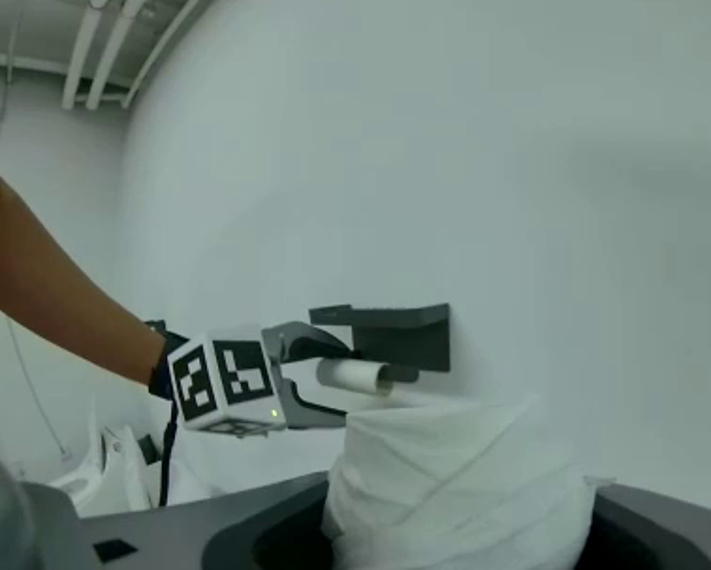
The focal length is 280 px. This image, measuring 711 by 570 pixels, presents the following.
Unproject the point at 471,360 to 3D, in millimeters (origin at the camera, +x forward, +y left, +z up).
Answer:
(340, -147, -97)

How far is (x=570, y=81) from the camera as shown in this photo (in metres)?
0.249

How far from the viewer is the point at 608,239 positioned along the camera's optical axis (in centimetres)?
23.1

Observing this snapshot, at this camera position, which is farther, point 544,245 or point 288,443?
point 288,443

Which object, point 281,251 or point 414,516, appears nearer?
point 414,516

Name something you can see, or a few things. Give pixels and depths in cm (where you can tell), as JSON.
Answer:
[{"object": "new roll", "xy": [354, 377], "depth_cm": 33.4}, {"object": "holder", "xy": [395, 332]}]

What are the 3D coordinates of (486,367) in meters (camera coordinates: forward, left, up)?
(0.326, -0.164, -0.105)

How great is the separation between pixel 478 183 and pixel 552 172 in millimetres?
90

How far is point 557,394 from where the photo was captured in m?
0.265

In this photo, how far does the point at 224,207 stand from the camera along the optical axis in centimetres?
71.6

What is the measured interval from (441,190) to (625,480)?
18.23 inches

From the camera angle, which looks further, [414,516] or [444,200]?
[444,200]

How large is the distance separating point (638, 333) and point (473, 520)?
0.316 meters

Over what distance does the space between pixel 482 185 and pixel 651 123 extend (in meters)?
0.219

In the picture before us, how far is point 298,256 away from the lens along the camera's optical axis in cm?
54.0

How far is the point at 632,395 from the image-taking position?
0.205 metres

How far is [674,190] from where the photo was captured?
18.0 cm

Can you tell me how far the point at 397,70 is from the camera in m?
0.403
